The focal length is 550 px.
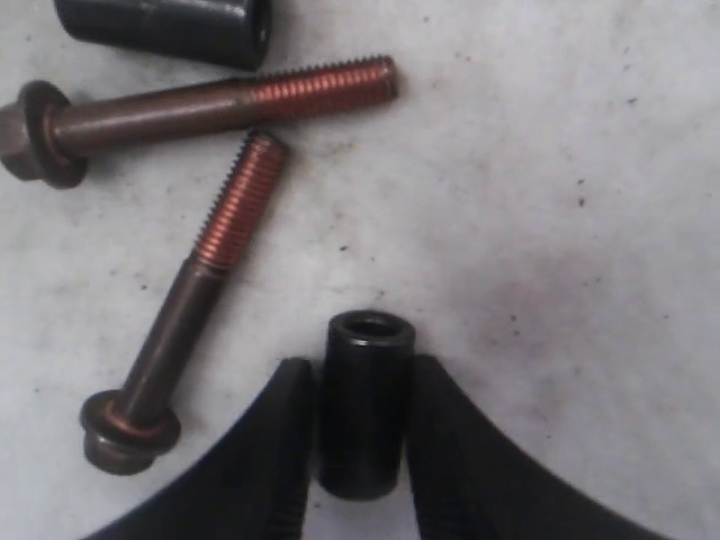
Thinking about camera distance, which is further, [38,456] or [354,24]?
[38,456]

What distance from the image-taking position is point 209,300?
4.31 inches

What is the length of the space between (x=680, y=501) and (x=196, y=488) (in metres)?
0.105

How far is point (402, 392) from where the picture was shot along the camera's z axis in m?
0.107

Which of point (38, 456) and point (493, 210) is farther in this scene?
point (38, 456)

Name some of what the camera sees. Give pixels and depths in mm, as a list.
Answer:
- sleeve [366, 405]: 104 mm

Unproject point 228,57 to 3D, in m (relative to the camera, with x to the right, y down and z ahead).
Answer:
(-0.023, -0.033, 0.098)

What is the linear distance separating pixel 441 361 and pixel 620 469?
0.045 metres

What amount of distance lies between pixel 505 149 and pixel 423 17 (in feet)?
0.094

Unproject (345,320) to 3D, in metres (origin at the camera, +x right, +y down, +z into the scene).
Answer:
(-0.003, 0.015, 0.110)

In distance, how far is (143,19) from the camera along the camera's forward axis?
0.094 metres

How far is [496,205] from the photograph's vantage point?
108 millimetres

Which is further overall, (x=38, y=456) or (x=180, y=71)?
(x=38, y=456)

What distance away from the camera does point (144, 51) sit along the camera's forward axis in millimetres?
100

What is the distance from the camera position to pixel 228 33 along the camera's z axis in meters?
0.094

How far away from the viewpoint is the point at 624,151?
104 mm

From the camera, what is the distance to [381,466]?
108mm
